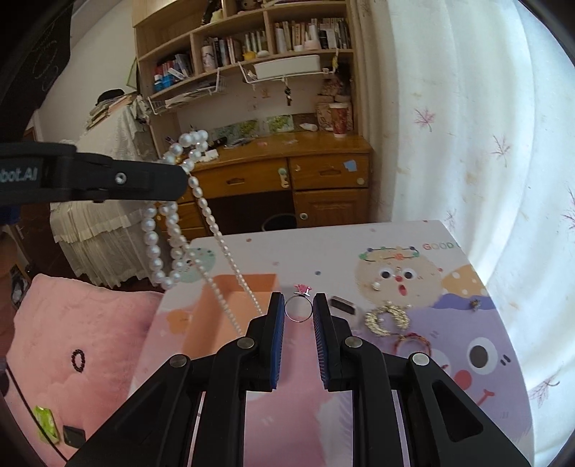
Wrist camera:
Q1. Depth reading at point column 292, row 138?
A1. 103.6 centimeters

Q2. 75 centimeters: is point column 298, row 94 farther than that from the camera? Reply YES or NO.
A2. YES

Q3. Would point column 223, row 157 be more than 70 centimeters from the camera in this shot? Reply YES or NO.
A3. YES

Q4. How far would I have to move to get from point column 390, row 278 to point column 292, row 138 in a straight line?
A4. 91.5 centimeters

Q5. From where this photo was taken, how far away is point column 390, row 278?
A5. 38.5 centimeters

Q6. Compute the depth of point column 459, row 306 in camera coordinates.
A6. 30.7 centimeters

